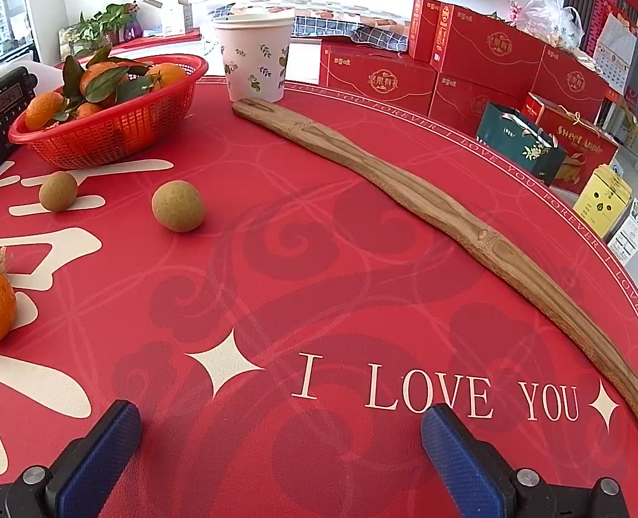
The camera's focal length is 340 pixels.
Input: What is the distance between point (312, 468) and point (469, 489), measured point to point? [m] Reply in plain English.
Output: The distance is about 0.052 m.
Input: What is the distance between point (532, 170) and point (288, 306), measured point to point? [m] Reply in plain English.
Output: The distance is about 1.067 m.
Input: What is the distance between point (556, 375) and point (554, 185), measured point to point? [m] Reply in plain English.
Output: The distance is about 1.385 m.
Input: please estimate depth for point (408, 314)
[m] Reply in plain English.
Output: 0.142 m.
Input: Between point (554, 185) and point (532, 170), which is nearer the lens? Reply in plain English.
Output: Point (532, 170), I think.
